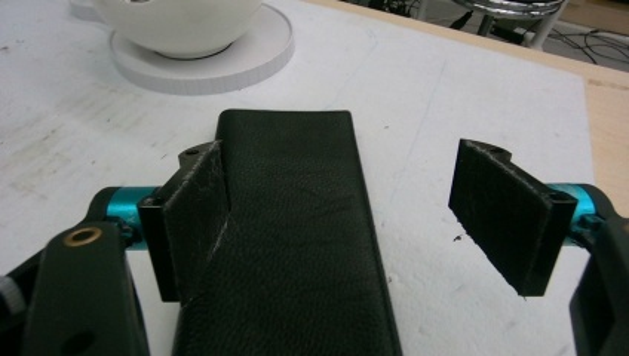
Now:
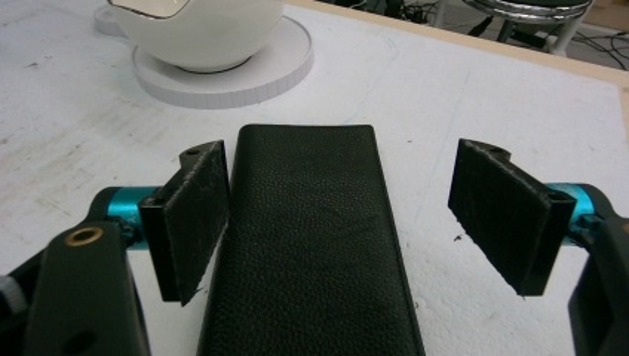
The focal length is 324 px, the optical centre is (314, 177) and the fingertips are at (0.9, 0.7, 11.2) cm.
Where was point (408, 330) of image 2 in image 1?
[380, 300]
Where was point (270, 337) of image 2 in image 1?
[248, 309]
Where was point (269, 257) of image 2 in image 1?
[247, 235]
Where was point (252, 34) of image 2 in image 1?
[234, 20]
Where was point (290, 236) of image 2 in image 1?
[268, 215]
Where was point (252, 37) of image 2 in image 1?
[234, 23]
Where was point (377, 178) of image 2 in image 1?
[354, 161]
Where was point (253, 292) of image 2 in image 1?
[231, 268]
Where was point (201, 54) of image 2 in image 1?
[181, 39]
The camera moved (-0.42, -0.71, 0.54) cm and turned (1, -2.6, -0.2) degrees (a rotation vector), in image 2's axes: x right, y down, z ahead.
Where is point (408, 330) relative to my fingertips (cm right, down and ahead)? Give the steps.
Same point in image 1: (380, 300)
Lens distortion: small
With the camera's turn undone = (380, 300) rotated by (-1, 2.6, 0.2) degrees = (396, 308)
Shift in y = 308 - 330 = -22 px
Pixels from centre = 308 - 177 = 131 px
Depth = (focal length × move down - pixels from centre × move ahead) / shift = (324 × (-0.71) - 131 × 0.54) / (-22) = (-230.04 - 70.74) / (-22) = -300.78 / (-22) = 13.7 cm
Right of the camera = (x - centre x) × depth / focal length = (408 - 314) × 13.7 / 324 = 4.0 cm
Down from the camera = (y - centre y) × depth / focal length = (330 - 177) × 13.7 / 324 = 6.5 cm
Offset = (right, down, depth) - fingertips = (4.0, 6.5, 13.7) - (0.9, 0.7, 11.2) = (3.1, 5.8, 2.5) cm
Is that point where the fingertips would close? no
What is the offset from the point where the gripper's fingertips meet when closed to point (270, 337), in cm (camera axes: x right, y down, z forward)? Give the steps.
Same point in image 1: (248, 309)
Lens distortion: small
With the camera's turn undone = (248, 309) rotated by (-1, 2.6, 0.2) degrees = (262, 314)
Shift in y = 314 - 337 = -23 px
Pixels from centre = 314 - 177 = 137 px
Depth = (focal length × move down - pixels from centre × move ahead) / shift = (324 × (-0.71) - 137 × 0.54) / (-23) = (-230.04 - 73.98) / (-23) = -304.02 / (-23) = 13.2 cm
Right of the camera = (x - centre x) × depth / focal length = (270 - 314) × 13.2 / 324 = -1.8 cm
Down from the camera = (y - centre y) × depth / focal length = (337 - 177) × 13.2 / 324 = 6.5 cm
Offset = (right, down, depth) - fingertips = (-1.8, 6.5, 13.2) - (0.9, 0.7, 11.2) = (-2.7, 5.8, 2.0) cm
Is that point where the fingertips would close? no
